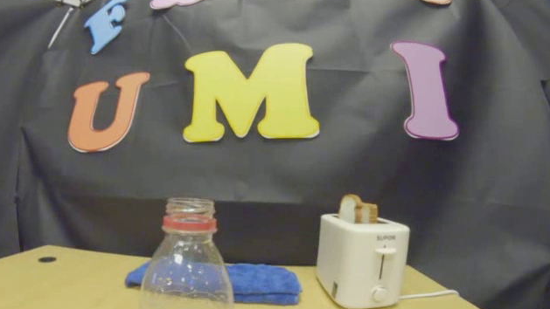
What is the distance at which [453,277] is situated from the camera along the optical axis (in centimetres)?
53.4

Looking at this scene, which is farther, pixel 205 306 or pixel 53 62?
pixel 53 62

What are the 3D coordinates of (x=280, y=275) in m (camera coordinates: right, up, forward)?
(0.016, -0.273, 0.514)

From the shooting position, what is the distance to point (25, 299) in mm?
281

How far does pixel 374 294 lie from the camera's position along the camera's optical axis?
381 mm

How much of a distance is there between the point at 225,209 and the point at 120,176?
1.153ft

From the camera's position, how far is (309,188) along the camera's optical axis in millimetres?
644

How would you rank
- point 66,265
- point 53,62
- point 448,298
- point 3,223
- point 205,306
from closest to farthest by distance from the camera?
point 205,306 < point 448,298 < point 66,265 < point 3,223 < point 53,62

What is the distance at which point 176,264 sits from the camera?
5.35 inches

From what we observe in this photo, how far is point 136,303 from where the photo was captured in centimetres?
36.8

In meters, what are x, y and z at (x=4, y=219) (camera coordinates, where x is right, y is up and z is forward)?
(-1.108, -0.220, 0.719)

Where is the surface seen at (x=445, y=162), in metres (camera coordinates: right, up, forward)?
(0.408, 0.005, 0.581)

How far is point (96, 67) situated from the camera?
0.880 metres

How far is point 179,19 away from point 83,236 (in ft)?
3.020

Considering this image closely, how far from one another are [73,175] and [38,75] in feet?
2.309

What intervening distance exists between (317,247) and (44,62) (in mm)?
1461

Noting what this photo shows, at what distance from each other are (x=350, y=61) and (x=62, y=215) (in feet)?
3.503

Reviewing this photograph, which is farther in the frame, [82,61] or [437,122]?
[82,61]

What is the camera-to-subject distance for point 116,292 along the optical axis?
0.399m

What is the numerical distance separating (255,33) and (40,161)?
36.74 inches

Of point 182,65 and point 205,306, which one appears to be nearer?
point 205,306

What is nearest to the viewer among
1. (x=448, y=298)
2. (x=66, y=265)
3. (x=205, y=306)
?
(x=205, y=306)

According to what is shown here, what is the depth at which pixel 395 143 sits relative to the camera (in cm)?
61.4
